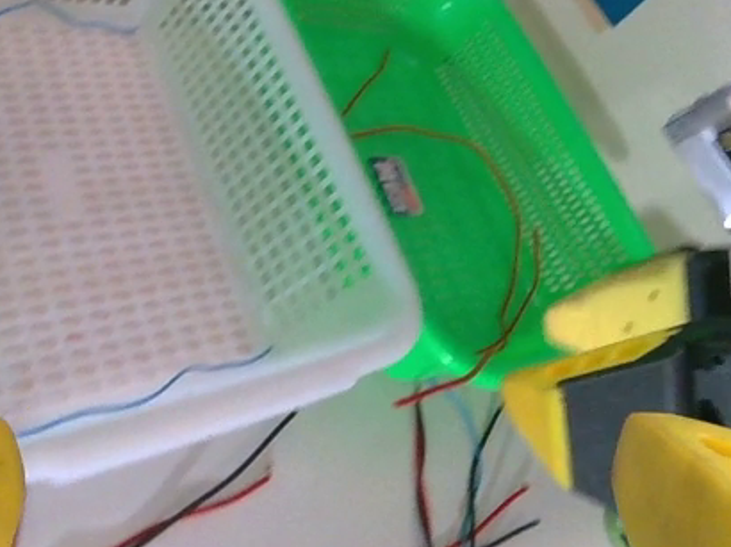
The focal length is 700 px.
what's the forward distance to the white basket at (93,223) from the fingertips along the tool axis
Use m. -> I'd say 0.295 m.
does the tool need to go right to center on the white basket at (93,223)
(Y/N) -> N.
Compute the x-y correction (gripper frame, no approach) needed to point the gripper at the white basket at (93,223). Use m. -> It's 0.129 m left and 0.125 m down.
